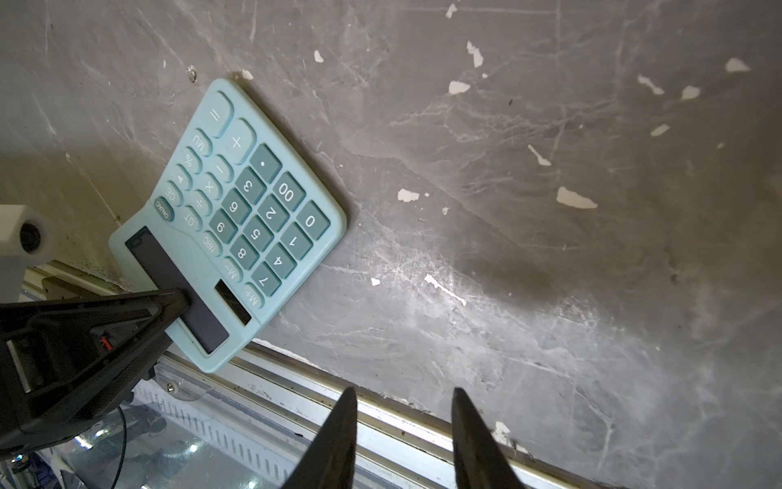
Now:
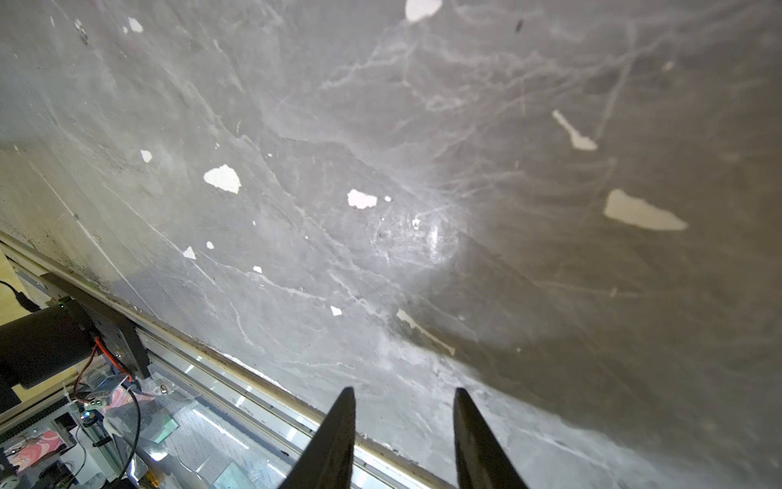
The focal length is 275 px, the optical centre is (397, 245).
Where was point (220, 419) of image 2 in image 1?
[232, 410]
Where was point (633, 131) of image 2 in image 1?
[567, 157]
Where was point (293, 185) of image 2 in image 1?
[355, 186]
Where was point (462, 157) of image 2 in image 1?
[477, 168]
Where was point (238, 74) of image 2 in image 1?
[326, 112]
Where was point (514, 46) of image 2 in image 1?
[507, 111]
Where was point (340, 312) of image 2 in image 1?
[378, 282]
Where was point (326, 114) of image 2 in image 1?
[389, 140]
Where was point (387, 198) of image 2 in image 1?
[427, 194]
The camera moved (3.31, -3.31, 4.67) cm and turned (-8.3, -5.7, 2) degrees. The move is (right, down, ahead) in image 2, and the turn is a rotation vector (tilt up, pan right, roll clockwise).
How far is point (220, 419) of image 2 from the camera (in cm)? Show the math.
In image 1: (232, 410)
Lens distortion: small, but non-square pixels can throw off triangulation
Depth ≈ 24.2 cm
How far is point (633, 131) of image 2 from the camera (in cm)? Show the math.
In image 1: (567, 157)
Lens distortion: small
With the camera's turn undone = (567, 157) rotated by (8.3, 5.7, -2) degrees = (616, 95)
Disparity in y = 95 - 131 = -36 px
Pixels from centre = 95 - 245 = -150 px
Depth = (focal length * move down - pixels from centre * move ahead) / disparity = (275 * (-3.31) - (-150) * 4.67) / (-36) = (-910.25 - (-700.5)) / (-36) = -209.75 / (-36) = 5.8 cm
